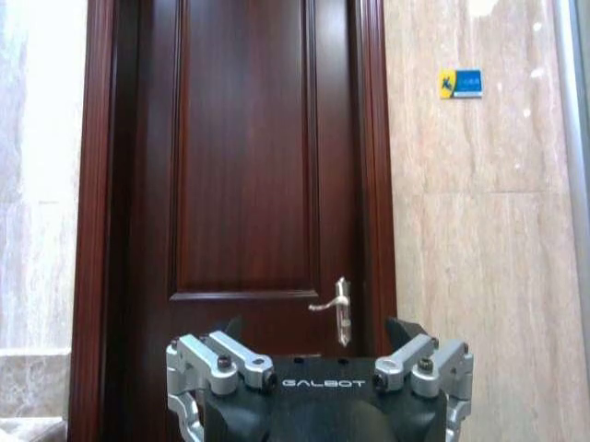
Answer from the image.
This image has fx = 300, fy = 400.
Input: What's the distance to the spot at (561, 207) from the camera position? Roughly is fine.
Output: About 811 mm
Input: The spot at (244, 215) is it farther from camera than the spot at (372, 344)?
Output: Yes
Input: the depth at the spot at (192, 325)? Roughly is fine.
Output: About 852 mm
